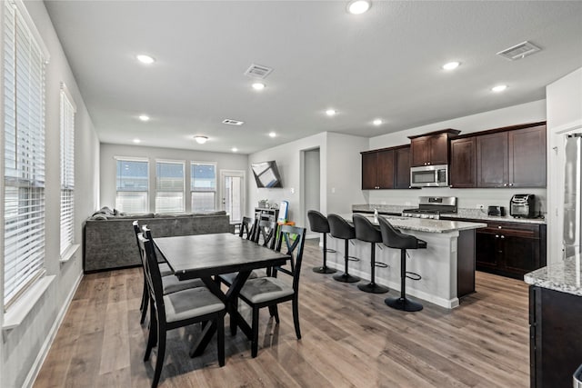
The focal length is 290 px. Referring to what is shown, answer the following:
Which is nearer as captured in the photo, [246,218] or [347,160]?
[246,218]

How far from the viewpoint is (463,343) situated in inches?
93.1

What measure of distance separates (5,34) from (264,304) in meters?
2.24

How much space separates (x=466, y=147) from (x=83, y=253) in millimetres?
6418

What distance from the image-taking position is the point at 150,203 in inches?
329

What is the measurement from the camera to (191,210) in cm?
904

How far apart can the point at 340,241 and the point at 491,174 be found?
268 cm

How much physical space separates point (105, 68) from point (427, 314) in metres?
4.32

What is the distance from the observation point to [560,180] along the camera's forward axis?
344 centimetres

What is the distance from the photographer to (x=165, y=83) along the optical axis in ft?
11.7

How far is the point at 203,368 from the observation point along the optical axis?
2020mm

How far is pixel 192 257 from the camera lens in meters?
2.27

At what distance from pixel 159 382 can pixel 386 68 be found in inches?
138

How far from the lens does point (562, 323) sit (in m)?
1.16

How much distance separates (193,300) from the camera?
6.83 feet

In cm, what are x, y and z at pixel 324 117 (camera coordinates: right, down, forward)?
(60, -139, 521)

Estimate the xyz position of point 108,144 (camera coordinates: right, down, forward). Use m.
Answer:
(-5.03, -1.35, 7.90)

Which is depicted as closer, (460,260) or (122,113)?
(460,260)

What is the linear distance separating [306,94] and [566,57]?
9.19 ft

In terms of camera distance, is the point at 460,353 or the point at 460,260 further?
the point at 460,260

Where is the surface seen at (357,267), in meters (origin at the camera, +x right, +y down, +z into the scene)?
(0.98, 1.09, 4.22)

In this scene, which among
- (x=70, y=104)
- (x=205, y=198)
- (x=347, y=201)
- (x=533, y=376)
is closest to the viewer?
(x=533, y=376)

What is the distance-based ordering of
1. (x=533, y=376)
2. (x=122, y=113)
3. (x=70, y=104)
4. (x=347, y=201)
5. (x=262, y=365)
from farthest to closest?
(x=347, y=201)
(x=122, y=113)
(x=70, y=104)
(x=262, y=365)
(x=533, y=376)
